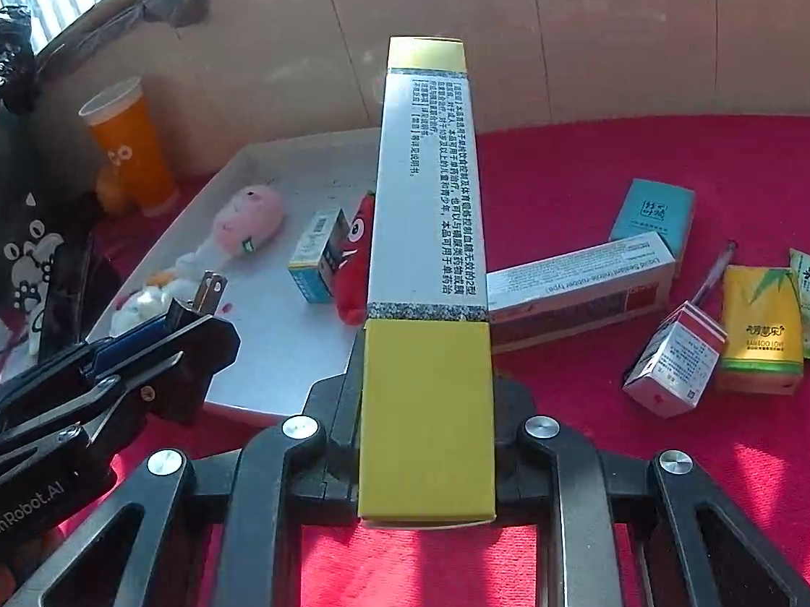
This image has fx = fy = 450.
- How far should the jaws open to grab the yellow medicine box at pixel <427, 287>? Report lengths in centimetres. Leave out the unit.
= 2.0
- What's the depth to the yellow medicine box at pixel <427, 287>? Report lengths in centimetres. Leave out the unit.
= 7.6
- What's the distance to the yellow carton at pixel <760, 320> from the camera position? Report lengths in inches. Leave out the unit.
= 7.3
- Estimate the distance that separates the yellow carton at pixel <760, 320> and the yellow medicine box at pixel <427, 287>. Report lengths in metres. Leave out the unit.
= 0.217
